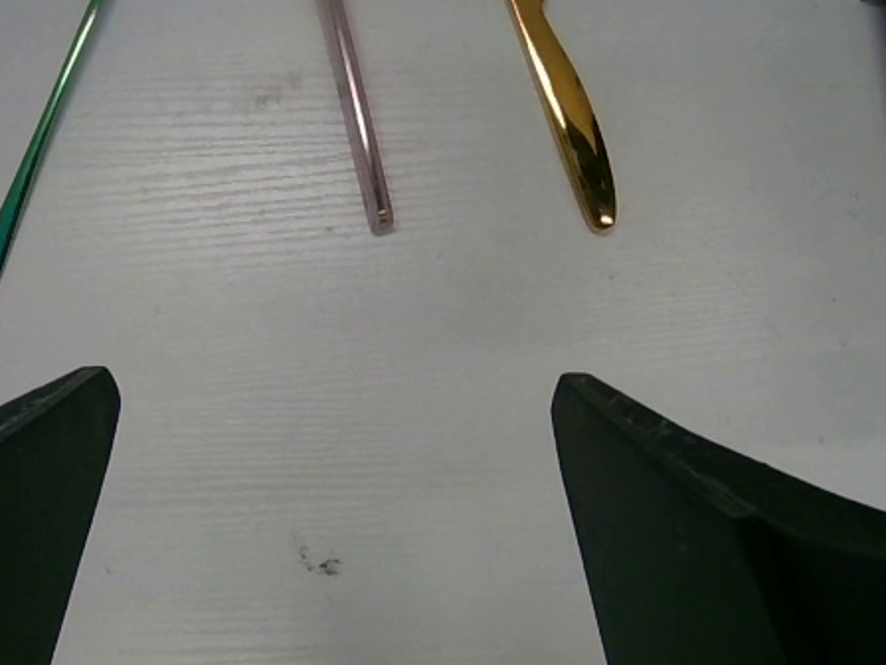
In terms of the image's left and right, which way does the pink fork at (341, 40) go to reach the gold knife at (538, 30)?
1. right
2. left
1
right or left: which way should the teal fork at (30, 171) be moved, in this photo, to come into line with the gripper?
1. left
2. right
2
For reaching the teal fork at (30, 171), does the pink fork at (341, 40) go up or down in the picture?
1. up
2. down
2
